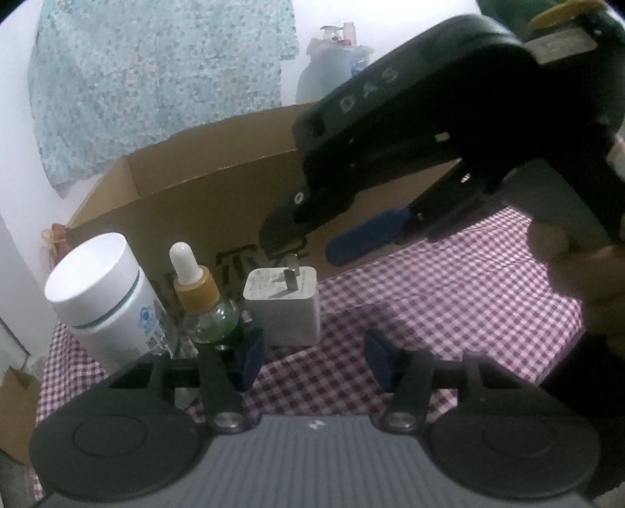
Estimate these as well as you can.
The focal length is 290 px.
Camera-to-white jar at (98, 297) range in mm? Answer: 108 millimetres
Is the green dropper bottle at (207, 313) less than 68 millimetres out from the lens? Reply YES or NO. Answer: NO
Where along the depth axis is the cardboard box at (203, 203), counting from the camera in mm? Answer: 170 millimetres
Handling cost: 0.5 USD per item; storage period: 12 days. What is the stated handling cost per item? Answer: The stated handling cost is 0.5 USD per item.
Need the closer of the surface at (428, 296) and the white charger plug at (283, 309) to the camera. Answer: The white charger plug at (283, 309)
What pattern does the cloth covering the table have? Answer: The cloth has a checkered gingham pattern.
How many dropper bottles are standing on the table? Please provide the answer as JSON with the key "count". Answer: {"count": 1}
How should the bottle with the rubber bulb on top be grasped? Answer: It should be held gently by its body and kept upright, without squeezing the rubber bulb.
